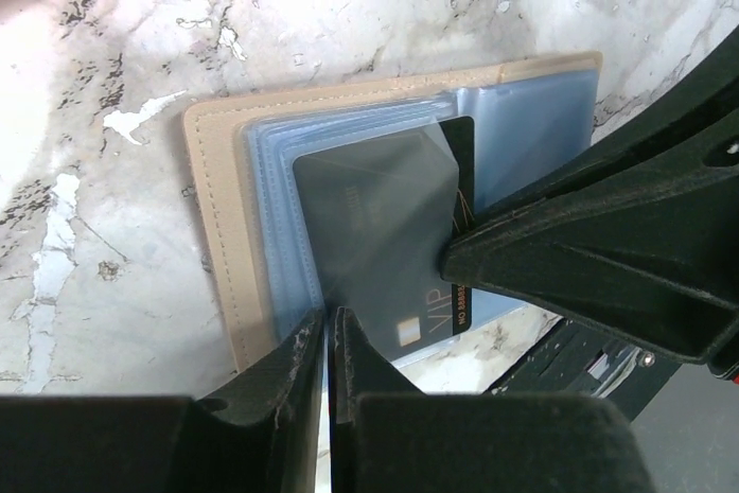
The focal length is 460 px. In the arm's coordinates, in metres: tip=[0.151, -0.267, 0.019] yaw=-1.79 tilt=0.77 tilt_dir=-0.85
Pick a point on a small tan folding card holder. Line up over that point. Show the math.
Small tan folding card holder: at (214, 121)
Spot straight below the gripper: (316, 308)
Gap right in the picture ~ -0.031 m
Gap up in the picture ~ 0.061 m
Picture right, in the arm's axes = (cos(yaw), sin(yaw)) = (cos(-1.79), sin(-1.79)) = (-0.217, -0.976)
Picture up, in the arm's axes = (-sin(yaw), cos(yaw)) = (0.976, -0.217)
Move = gap right * picture right + gap up * picture up = -0.031 * (-0.217, -0.976) + 0.061 * (0.976, -0.217) = (0.066, 0.017) m
Target = tip + move = (0.151, -0.267) + (0.066, 0.017) = (0.217, -0.250) m
Distance to move = sqrt(0.066**2 + 0.017**2) = 0.068 m
Lined up already (within 0.02 m)? 0.068 >= 0.02, so no
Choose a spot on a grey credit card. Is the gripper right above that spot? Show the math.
Grey credit card: at (386, 185)
Spot straight below the gripper: (316, 308)
Gap right in the picture ~ 0.018 m
Gap up in the picture ~ 0.042 m
Picture right, in the arm's axes = (cos(yaw), sin(yaw)) = (cos(-1.79), sin(-1.79)) = (-0.217, -0.976)
Picture up, in the arm's axes = (-sin(yaw), cos(yaw)) = (0.976, -0.217)
Move = gap right * picture right + gap up * picture up = 0.018 * (-0.217, -0.976) + 0.042 * (0.976, -0.217) = (0.037, -0.027) m
Target = tip + move = (0.151, -0.267) + (0.037, -0.027) = (0.188, -0.294) m
Distance to move = sqrt(0.037**2 + (-0.027)**2) = 0.046 m
Lined up (within 0.02 m)? 0.046 >= 0.02, so no
